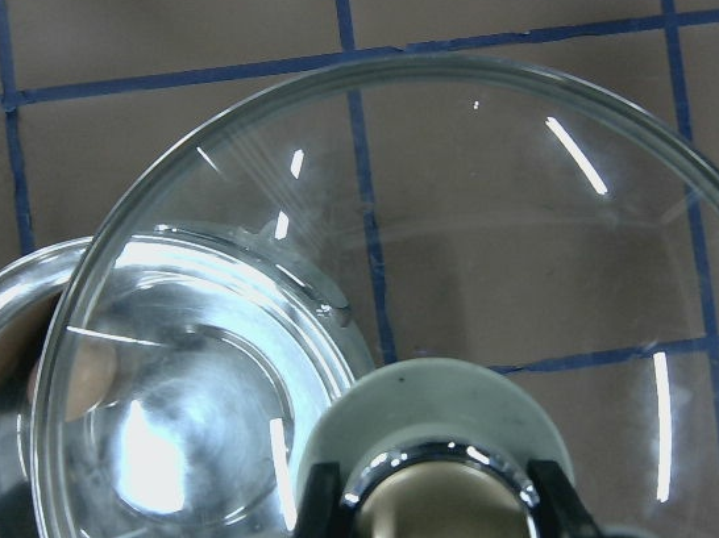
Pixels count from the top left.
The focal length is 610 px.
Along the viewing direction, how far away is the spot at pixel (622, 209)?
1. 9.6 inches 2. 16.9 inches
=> 2
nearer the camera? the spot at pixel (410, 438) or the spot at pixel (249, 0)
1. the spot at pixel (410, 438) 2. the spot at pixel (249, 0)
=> 1
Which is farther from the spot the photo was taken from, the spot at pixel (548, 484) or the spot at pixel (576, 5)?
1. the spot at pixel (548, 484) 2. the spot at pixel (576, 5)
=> 2
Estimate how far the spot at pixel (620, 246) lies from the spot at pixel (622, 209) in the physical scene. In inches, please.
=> 1.0 inches
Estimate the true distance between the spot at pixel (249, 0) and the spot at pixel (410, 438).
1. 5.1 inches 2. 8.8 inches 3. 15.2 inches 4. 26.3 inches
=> 3
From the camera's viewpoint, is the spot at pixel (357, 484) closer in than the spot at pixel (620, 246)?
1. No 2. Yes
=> 2
